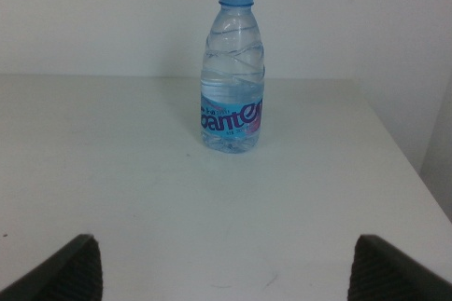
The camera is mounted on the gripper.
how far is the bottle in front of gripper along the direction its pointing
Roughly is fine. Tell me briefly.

Close to 310 millimetres.

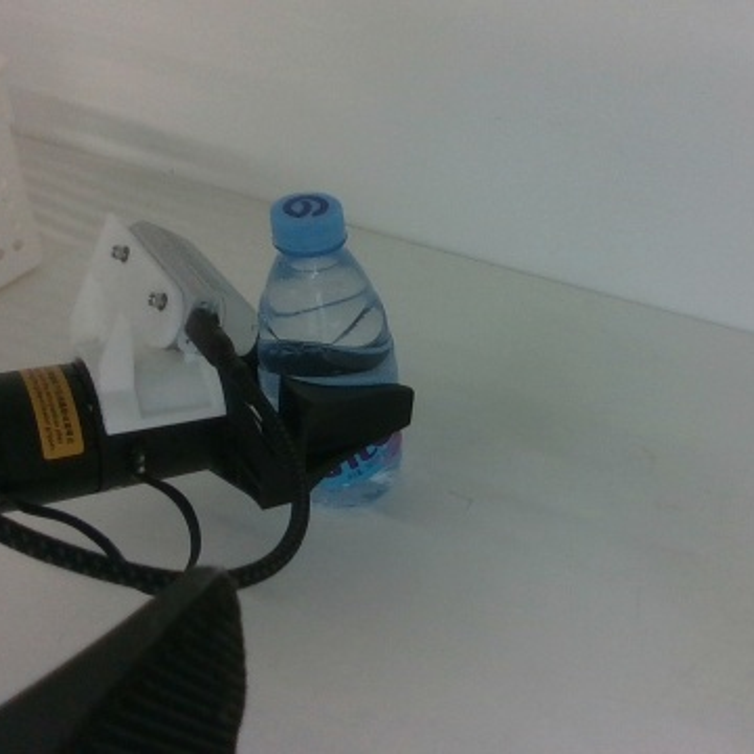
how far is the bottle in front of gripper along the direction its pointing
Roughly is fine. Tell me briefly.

Close to 299 millimetres.

